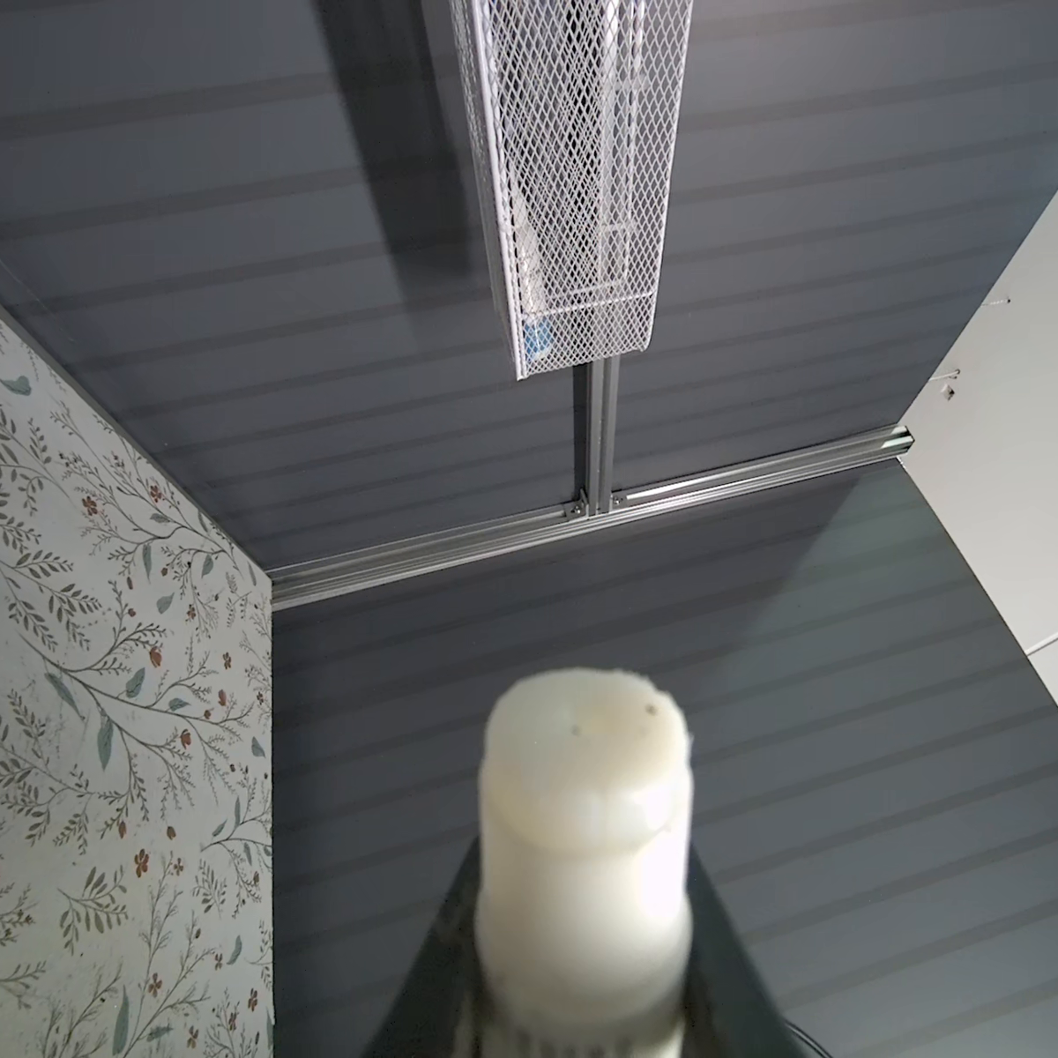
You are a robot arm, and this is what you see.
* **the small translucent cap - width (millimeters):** 22
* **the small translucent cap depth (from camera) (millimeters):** 64
